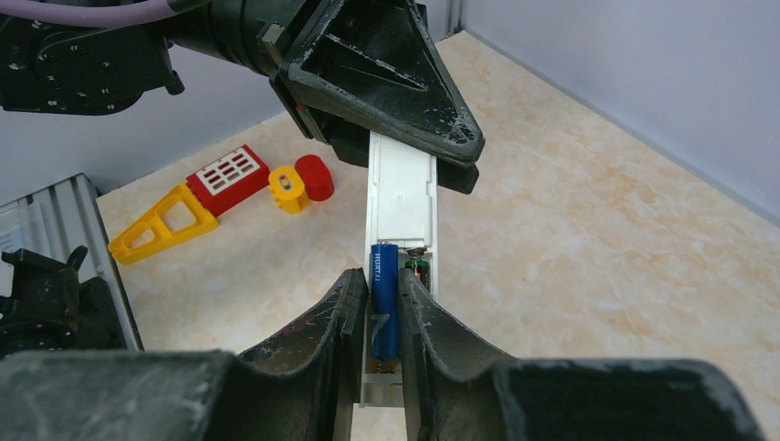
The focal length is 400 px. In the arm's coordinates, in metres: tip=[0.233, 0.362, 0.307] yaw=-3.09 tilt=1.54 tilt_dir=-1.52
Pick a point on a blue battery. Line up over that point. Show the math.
Blue battery: pixel (385, 331)
Where the gripper would land: (379, 277)
Offset right in the image ≈ 0.002 m
Offset up in the image ≈ -0.018 m
Image right, in the arm's axes = (cos(yaw), sin(yaw)) = (cos(-3.09), sin(-3.09)) = (-0.999, -0.052)
Image up, in the arm's axes = (-sin(yaw), cos(yaw)) = (0.052, -0.999)
Move = offset right * image right + offset up * image up = 0.002 * (-0.999, -0.052) + (-0.018) * (0.052, -0.999) = (-0.003, 0.018) m
Goal = tip + move = (0.233, 0.362) + (-0.003, 0.018) = (0.230, 0.380) m
Distance to move = sqrt((-0.003)^2 + 0.018^2) = 0.018 m
Lined up already (within 0.02 m)? 0.018 < 0.02, so yes
